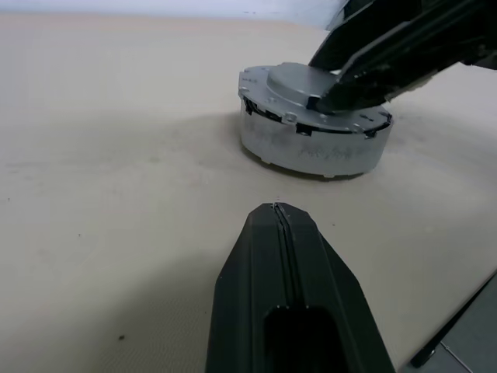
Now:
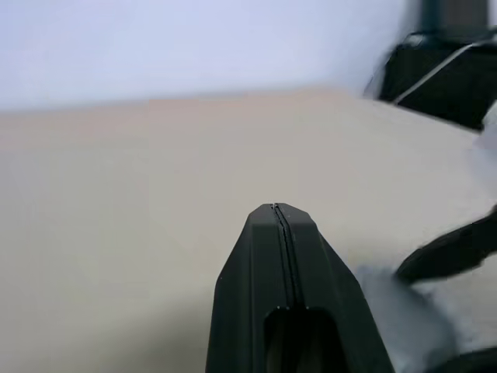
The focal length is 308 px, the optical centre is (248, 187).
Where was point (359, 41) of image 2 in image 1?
out of view
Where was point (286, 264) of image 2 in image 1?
on the gripper
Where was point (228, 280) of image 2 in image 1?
on the gripper
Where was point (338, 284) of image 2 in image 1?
on the gripper
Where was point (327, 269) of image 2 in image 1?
on the gripper
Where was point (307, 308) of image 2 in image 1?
on the gripper
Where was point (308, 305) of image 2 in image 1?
on the gripper
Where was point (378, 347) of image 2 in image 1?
on the gripper
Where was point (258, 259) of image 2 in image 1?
on the gripper
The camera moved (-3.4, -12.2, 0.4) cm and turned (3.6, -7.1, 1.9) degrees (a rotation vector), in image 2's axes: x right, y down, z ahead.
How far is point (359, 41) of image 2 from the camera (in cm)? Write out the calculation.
Match in image 1: out of view, so can't triangulate
Estimated depth ≈ 82.6 cm
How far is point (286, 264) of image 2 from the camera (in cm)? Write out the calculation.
Match in image 1: it moves with the camera, so can't triangulate
Estimated depth ≈ 6.5 cm
